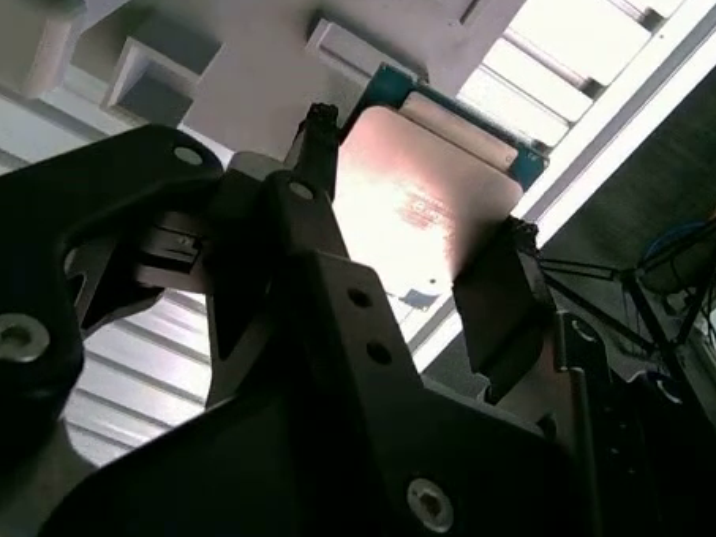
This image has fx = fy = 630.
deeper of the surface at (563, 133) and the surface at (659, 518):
the surface at (563, 133)
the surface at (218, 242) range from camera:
10.6 centimeters
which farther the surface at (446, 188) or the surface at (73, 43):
the surface at (73, 43)
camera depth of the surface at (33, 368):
6.3 centimeters
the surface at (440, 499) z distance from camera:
6.5 centimeters
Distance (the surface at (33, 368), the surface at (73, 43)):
13.0 centimeters
